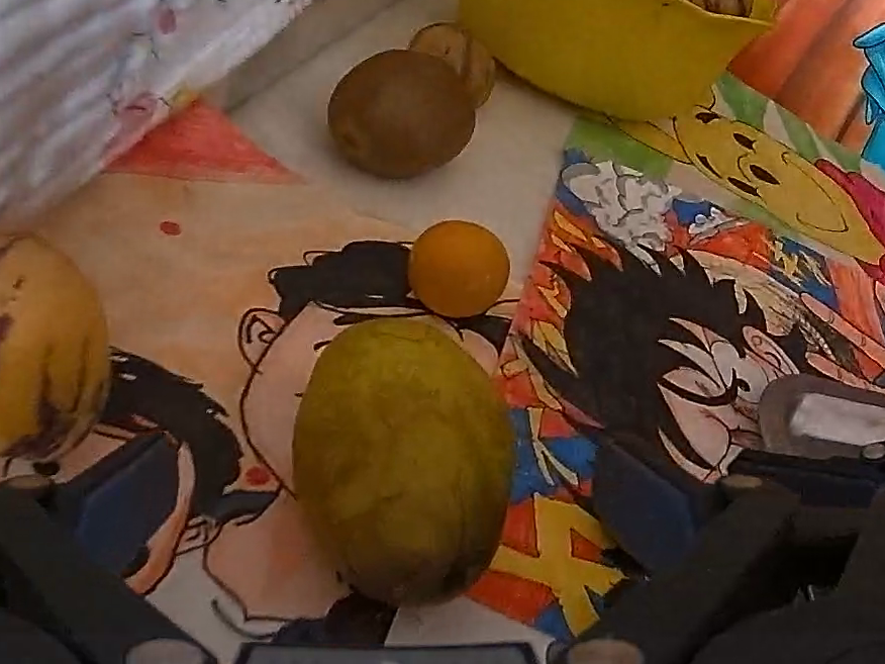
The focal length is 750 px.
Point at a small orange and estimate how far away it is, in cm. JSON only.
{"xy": [460, 263], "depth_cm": 24.5}
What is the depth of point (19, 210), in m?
0.168
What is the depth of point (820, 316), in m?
0.328
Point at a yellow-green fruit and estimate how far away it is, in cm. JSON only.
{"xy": [404, 436], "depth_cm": 15.2}
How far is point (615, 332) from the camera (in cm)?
27.8
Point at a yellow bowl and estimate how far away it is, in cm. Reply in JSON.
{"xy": [550, 7], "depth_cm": 37.2}
